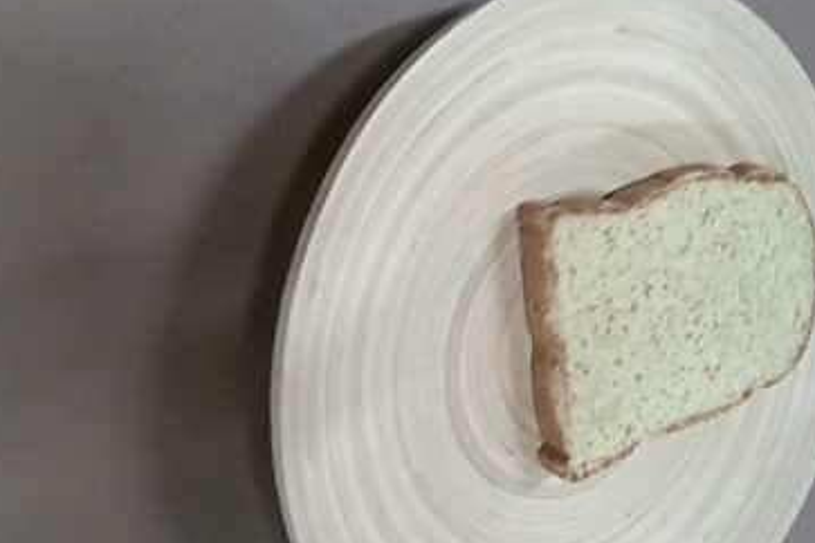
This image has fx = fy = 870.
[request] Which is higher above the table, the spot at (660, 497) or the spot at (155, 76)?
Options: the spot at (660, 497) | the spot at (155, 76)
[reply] the spot at (660, 497)
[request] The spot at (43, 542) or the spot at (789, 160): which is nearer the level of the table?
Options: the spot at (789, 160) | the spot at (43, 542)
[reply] the spot at (43, 542)
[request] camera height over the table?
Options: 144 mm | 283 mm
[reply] 283 mm
